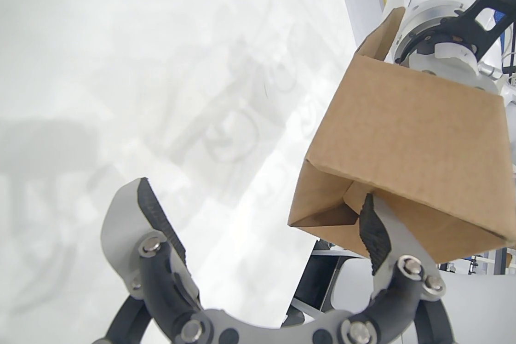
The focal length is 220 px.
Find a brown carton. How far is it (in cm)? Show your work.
Position in the image: (425, 140)
Edges: (327, 109), (513, 186)
Span in pixels = sqrt((513 - 327)**2 + (186 - 109)**2) = 201 px
Physical span ~ 8.1 cm
Depth = focal length * physical span / span in pixels = 220 * 8.1 / 201 = 8.9 cm
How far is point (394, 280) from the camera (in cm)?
7.6
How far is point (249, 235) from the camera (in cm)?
31.5
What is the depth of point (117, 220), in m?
0.086
